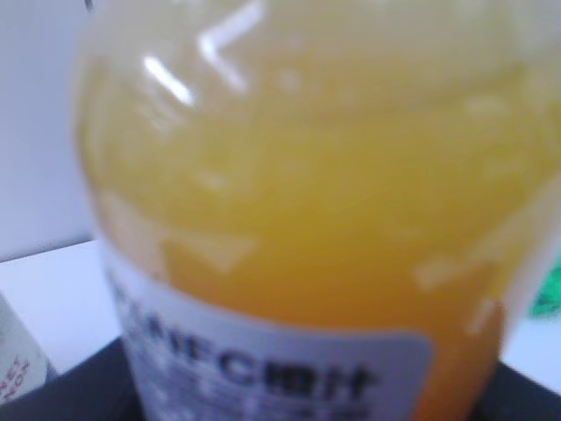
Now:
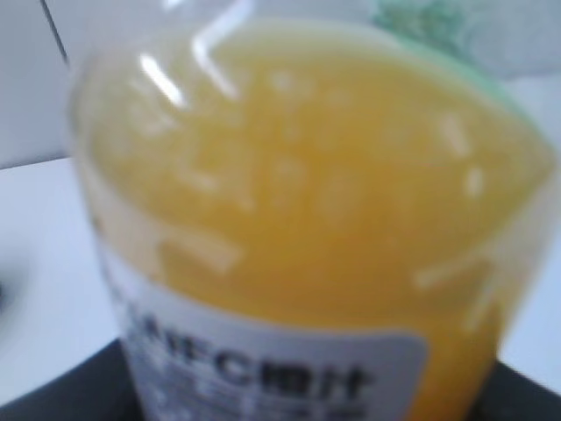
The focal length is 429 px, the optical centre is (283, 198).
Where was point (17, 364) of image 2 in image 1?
out of view
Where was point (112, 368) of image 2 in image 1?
on the gripper
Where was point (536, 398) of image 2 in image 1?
on the gripper
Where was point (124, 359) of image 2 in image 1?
on the gripper
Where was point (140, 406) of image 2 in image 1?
on the gripper
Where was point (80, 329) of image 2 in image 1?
out of view
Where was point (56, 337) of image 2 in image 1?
out of view
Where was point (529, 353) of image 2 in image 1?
out of view
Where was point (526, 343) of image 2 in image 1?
out of view
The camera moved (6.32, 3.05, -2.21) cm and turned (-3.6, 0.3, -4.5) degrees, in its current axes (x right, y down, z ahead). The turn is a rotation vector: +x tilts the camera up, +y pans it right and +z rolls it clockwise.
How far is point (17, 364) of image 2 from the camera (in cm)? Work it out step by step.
Match in image 1: out of view, so can't triangulate
Estimated depth ≈ 21.4 cm
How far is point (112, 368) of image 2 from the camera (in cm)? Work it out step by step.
Match in image 1: it moves with the camera, so can't triangulate
Estimated depth ≈ 7.6 cm
